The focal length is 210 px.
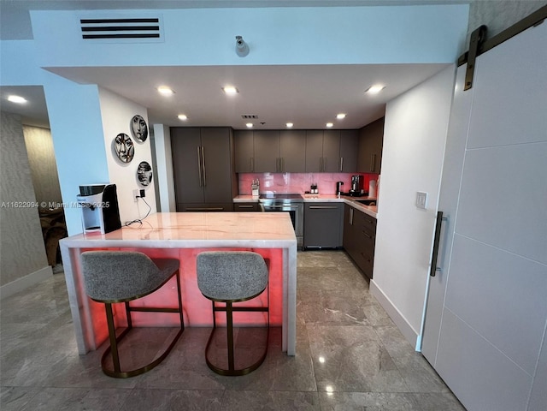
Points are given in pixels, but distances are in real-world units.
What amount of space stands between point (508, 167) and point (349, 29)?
1.20 metres

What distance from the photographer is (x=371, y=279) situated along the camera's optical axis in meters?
2.50

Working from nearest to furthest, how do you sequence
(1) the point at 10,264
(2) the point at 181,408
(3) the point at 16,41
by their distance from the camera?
(2) the point at 181,408 < (3) the point at 16,41 < (1) the point at 10,264

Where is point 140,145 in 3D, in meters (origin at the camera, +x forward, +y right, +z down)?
(2.24, -1.43, -0.64)

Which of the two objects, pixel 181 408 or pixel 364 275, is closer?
pixel 181 408

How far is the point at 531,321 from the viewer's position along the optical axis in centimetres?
93

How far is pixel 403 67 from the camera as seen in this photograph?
1406 mm

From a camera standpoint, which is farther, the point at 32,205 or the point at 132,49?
the point at 32,205

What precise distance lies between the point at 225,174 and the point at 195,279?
2.11m

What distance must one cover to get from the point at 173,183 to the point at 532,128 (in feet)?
12.9

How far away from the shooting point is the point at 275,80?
63.6 inches

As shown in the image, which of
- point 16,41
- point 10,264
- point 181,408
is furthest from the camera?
point 10,264

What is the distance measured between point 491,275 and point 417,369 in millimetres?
932

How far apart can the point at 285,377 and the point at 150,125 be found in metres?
3.81

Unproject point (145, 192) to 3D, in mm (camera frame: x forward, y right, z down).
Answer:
(2303, -1413, -147)

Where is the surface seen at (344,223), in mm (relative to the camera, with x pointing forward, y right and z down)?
(3602, 1220, 303)

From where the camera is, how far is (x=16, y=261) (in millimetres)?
2516

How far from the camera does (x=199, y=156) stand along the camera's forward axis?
354 cm

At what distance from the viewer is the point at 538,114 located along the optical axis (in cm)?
91

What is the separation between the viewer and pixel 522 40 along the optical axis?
3.17ft

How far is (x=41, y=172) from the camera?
3.17m

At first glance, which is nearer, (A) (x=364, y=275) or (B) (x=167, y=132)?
(A) (x=364, y=275)

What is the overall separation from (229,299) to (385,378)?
1.24 metres
